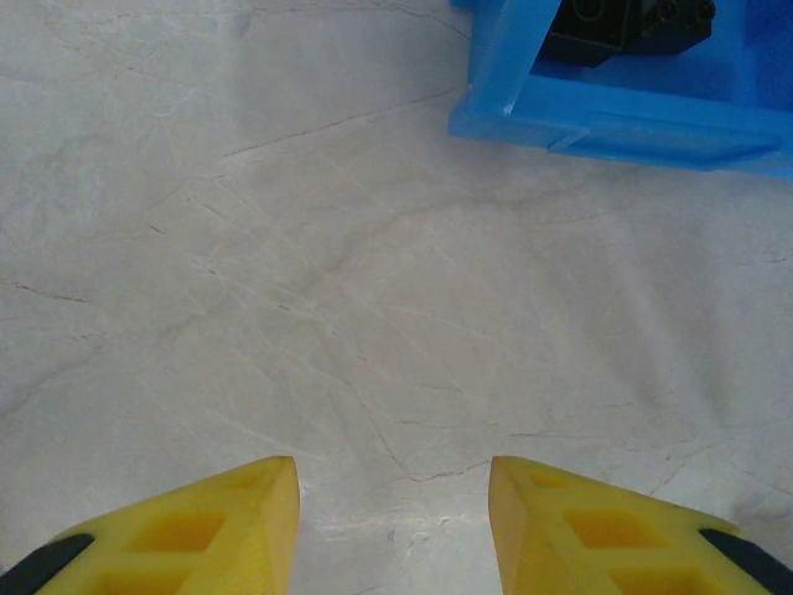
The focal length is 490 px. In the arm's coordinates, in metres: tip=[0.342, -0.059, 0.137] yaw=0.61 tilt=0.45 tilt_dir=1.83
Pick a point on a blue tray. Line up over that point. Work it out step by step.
Blue tray: at (711, 105)
Spot straight below the gripper: (346, 372)
Gap right in the image ≈ 0.122 m
Gap up in the image ≈ 0.098 m
Image right, in the arm's axes = (cos(yaw), sin(yaw)) = (cos(0.61), sin(0.61)) = (0.820, 0.573)
Image up, in the arm's axes = (-sin(yaw), cos(yaw)) = (-0.573, 0.820)
Move = gap right × image right + gap up × image up = 0.122 × (0.820, 0.573) + 0.098 × (-0.573, 0.820) = (0.044, 0.150) m
Goal = tip + move = (0.342, -0.059) + (0.044, 0.150) = (0.386, 0.091) m
Length of the move = √(0.044² + 0.150²) = 0.156 m
Lined up before the move (within 0.02 m)? 0.156 ≥ 0.02, so no
